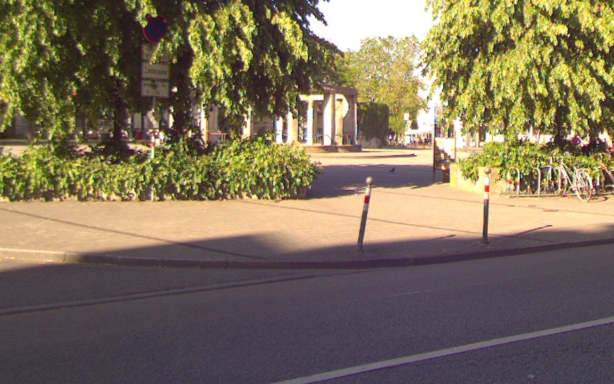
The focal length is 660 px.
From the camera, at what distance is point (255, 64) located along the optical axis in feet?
45.8

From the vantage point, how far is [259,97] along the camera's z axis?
47.1ft

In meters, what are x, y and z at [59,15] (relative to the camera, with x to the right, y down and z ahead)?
(-4.46, -3.11, 12.43)

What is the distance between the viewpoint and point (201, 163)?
14047 mm

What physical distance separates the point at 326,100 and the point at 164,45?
71.6ft

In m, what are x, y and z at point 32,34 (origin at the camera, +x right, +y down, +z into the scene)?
(-4.89, -2.76, 12.40)

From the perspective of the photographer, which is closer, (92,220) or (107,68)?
(92,220)

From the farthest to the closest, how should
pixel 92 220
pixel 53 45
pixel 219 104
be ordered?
pixel 219 104 → pixel 53 45 → pixel 92 220

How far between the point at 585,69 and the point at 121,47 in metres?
10.6

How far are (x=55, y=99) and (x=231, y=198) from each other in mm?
3904

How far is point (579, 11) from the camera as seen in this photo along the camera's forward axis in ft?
47.8

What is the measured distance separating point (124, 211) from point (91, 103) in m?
2.81

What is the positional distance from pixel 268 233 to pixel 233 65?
5583mm

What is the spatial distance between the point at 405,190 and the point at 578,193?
13.5 feet

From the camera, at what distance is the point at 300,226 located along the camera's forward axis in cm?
1033

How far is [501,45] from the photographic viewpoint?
667 inches

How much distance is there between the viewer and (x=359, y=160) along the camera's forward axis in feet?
84.7

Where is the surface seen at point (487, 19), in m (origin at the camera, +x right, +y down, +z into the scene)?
(4.52, -4.16, 15.81)

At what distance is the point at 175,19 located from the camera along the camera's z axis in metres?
13.2

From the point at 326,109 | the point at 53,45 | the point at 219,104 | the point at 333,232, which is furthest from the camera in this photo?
the point at 326,109

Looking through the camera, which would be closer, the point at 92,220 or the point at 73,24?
the point at 92,220

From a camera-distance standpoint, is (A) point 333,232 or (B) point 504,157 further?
(B) point 504,157

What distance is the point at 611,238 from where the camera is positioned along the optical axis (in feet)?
32.0
